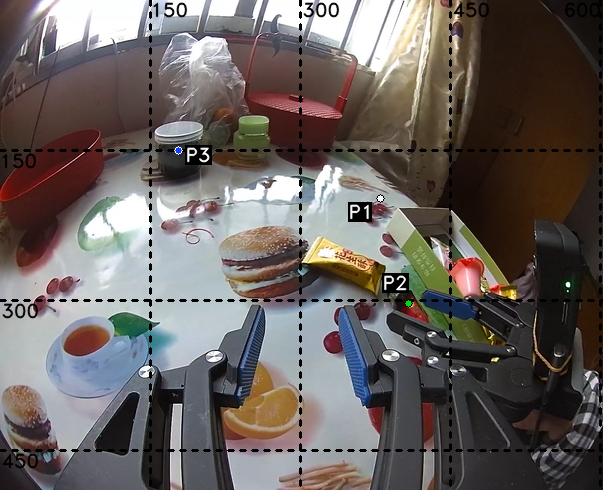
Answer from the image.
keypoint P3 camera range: 25.5 centimetres
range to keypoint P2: 19.7 centimetres
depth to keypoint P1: 35.5 centimetres
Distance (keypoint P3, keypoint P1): 31.4 centimetres
